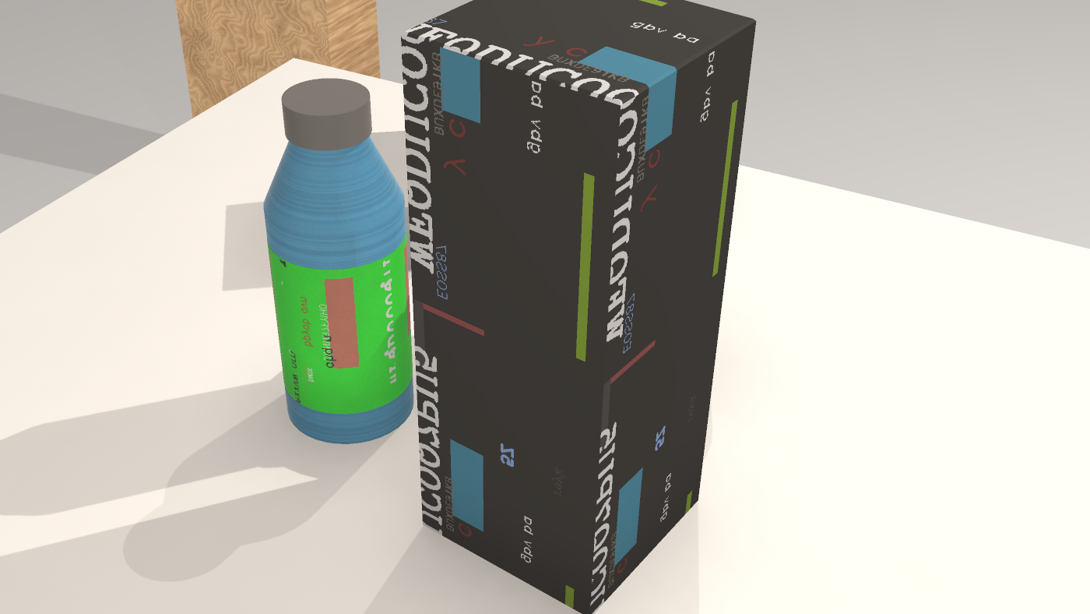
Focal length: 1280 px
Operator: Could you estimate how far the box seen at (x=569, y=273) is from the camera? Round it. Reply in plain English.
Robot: 35 cm from the camera.
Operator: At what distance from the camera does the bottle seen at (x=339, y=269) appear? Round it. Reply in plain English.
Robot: 45 cm.
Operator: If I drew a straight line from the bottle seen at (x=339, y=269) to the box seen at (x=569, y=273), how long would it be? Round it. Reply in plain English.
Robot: approx 12 cm
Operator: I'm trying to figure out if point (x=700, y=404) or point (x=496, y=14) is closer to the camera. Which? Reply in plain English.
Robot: Point (x=496, y=14), by the look of it.
